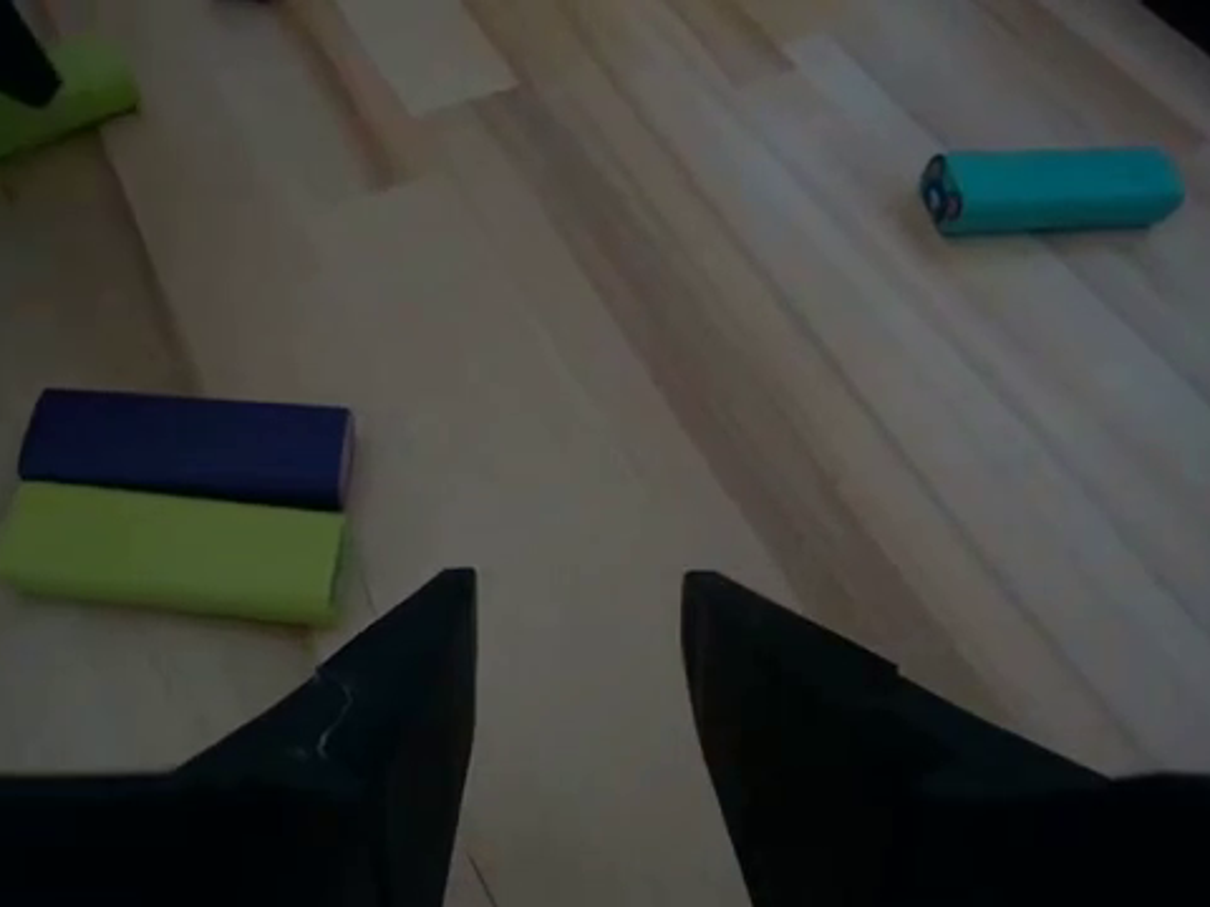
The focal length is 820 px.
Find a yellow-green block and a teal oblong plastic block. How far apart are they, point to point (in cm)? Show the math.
Yellow-green block: at (223, 558), depth ≈ 18.1 cm
Teal oblong plastic block: at (1067, 187), depth ≈ 25.1 cm
Difference in the image plane ≈ 26.0 cm
Depth difference = 25.1 - 18.1 = 7.0 cm
Total distance = √(difference in the image plane² + depth difference²) = √(26.0² + 7.0²) = 26.9 cm
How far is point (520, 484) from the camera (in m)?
0.21
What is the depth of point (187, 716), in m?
0.18
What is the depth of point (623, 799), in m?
0.17
